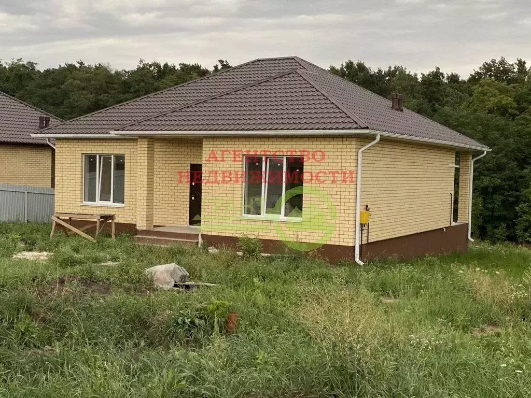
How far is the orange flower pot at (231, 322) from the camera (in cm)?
682.4
